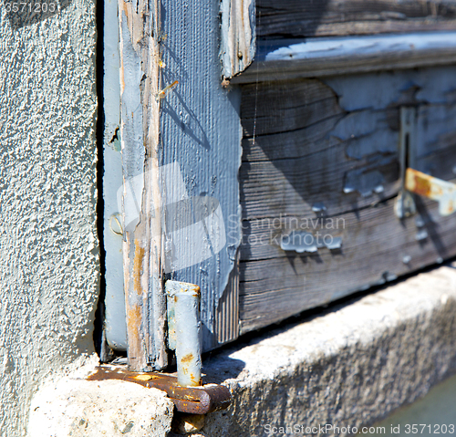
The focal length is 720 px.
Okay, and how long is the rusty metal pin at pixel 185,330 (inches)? 3.1 inches
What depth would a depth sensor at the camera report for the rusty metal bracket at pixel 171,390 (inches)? 20.8 inches
